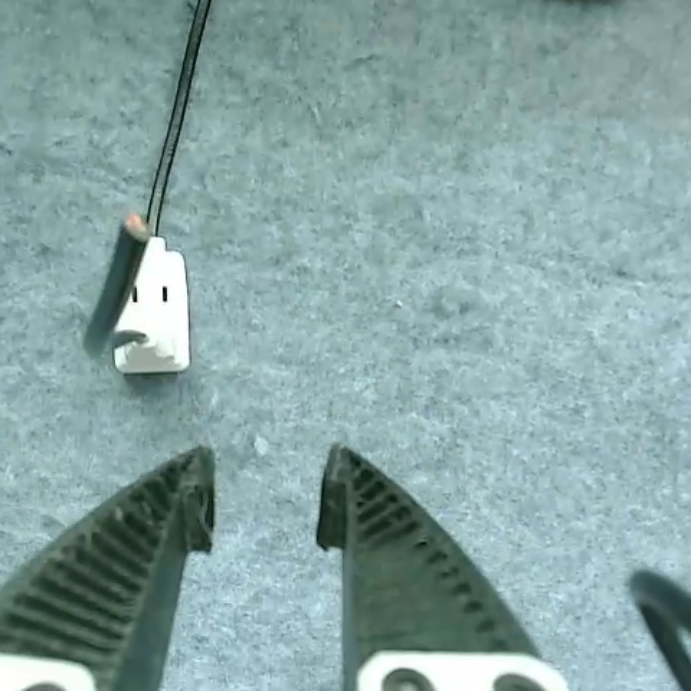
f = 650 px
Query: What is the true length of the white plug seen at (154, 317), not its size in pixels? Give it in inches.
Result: approximately 2.2 in
